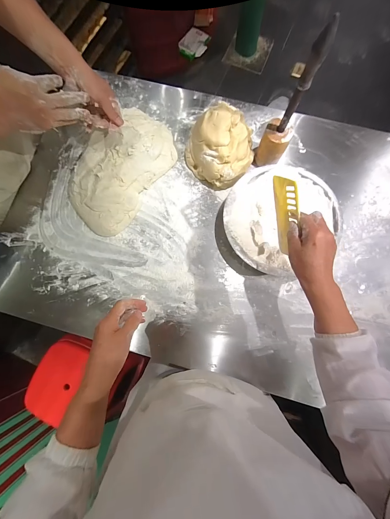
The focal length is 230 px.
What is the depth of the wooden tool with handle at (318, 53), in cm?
50.7
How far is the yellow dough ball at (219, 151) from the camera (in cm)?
61.3
